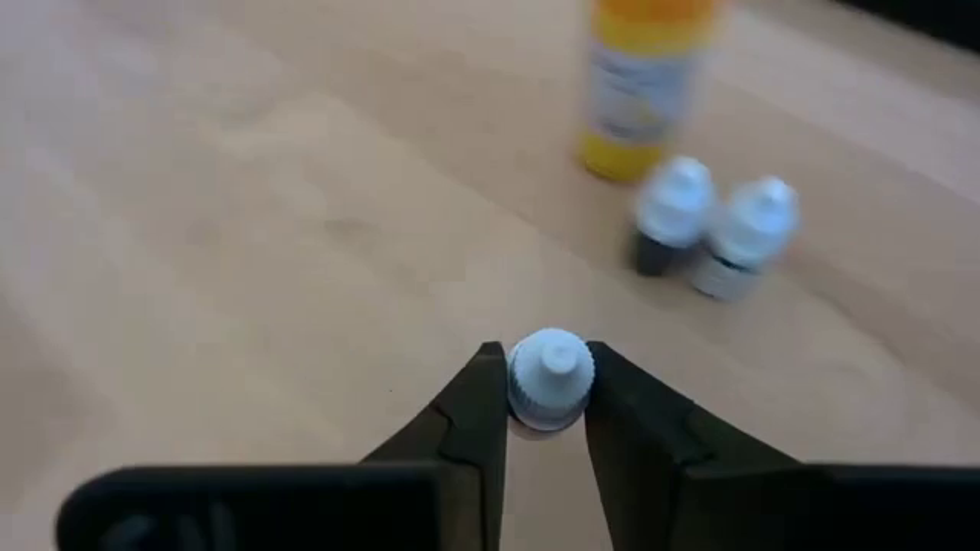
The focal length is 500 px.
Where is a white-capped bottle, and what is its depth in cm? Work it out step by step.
Pixel: (547, 377)
Opposite edges: (551, 328), (551, 432)
Size in the image = 432 − 328 = 104 px
Actual size ≈ 1.9 cm
Depth = focal length × actual size ÷ size in the image = 500 × 1.9 ÷ 104 = 9.1 cm
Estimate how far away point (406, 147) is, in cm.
19.6
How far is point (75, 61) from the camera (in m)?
0.238
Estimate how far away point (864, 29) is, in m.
0.195
